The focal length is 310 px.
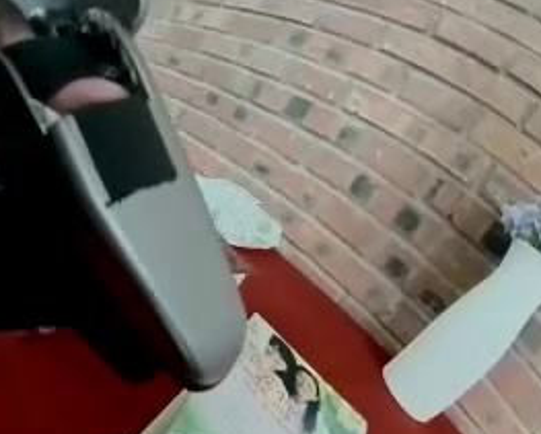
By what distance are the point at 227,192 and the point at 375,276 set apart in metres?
0.268

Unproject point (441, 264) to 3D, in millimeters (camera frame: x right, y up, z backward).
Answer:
(254, -59, -471)

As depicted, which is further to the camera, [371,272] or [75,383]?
[371,272]

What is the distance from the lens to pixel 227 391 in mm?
193

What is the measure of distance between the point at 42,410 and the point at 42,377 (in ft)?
0.070

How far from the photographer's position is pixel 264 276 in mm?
438

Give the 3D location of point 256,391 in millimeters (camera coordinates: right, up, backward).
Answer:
(-4, -126, -210)

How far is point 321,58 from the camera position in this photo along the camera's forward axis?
57.2cm

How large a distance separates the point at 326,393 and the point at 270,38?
61.8cm

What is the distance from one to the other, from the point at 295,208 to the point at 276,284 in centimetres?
17.9

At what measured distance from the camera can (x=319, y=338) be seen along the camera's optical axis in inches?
14.81

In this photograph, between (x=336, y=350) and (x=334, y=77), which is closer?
(x=336, y=350)

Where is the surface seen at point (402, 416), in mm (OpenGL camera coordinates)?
(174, -222, -338)

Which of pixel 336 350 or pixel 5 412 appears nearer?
pixel 5 412

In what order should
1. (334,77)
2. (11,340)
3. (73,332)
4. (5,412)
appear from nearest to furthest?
1. (5,412)
2. (11,340)
3. (73,332)
4. (334,77)

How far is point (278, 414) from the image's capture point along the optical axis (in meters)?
0.203

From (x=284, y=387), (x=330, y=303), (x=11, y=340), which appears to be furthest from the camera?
(x=330, y=303)

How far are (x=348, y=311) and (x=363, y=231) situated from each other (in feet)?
0.426

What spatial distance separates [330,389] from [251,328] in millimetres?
95

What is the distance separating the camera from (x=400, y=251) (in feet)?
1.637

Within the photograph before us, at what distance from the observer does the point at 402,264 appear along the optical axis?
49.6cm

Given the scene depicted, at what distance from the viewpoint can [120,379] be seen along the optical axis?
158 millimetres

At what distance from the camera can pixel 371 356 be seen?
426 mm
